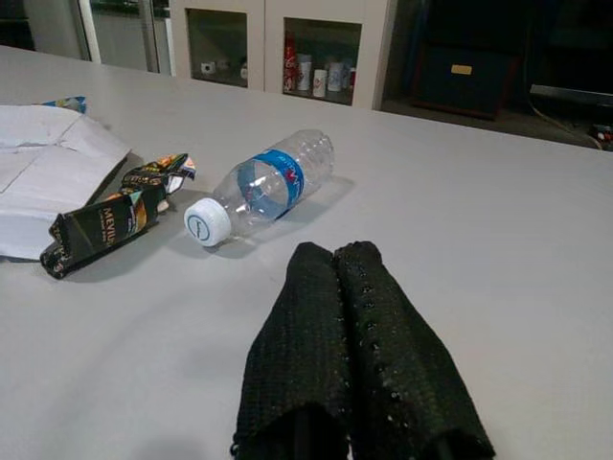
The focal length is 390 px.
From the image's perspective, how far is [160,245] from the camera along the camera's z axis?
265mm

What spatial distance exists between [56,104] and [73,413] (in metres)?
0.345

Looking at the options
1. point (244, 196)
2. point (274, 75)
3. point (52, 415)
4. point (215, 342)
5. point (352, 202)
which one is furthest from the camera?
point (274, 75)

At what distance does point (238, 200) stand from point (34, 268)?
0.131 m

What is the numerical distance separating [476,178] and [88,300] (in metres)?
0.367

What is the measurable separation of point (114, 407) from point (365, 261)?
0.467ft

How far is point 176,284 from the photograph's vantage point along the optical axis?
0.767ft

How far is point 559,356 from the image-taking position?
0.674ft

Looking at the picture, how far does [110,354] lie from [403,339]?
172mm

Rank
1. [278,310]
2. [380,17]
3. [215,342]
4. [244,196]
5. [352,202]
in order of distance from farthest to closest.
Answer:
[380,17]
[352,202]
[244,196]
[215,342]
[278,310]

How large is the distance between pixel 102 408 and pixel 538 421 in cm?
19.1

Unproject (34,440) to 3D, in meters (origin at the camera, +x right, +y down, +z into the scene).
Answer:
(-0.104, 0.083, 0.150)

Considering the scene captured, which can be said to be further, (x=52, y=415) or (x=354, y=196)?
(x=354, y=196)

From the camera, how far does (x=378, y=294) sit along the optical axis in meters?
0.071

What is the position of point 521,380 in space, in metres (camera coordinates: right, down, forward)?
(0.109, 0.078, 0.191)

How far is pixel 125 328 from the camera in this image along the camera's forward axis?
0.202 m

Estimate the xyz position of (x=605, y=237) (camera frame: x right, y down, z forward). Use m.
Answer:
(0.250, 0.010, 0.316)

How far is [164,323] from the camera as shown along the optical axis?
207 millimetres

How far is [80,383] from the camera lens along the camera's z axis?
6.78 inches

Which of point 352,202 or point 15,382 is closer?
point 15,382

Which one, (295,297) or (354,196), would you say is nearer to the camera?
(295,297)

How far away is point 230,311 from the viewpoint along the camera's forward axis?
0.713 feet

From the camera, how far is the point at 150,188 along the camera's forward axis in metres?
0.275
